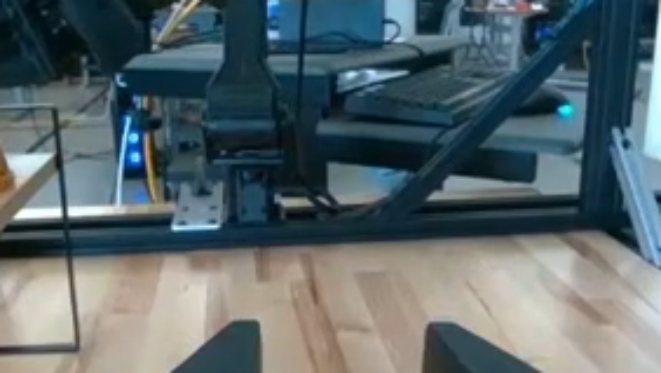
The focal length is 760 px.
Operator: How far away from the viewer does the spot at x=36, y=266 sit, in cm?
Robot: 65.3
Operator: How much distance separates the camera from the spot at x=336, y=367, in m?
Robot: 0.510
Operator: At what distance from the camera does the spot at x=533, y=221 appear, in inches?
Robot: 31.6
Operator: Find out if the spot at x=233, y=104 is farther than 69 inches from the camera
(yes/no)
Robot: No
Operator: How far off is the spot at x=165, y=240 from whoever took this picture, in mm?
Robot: 725
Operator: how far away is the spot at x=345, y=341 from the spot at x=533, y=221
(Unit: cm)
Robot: 33.6
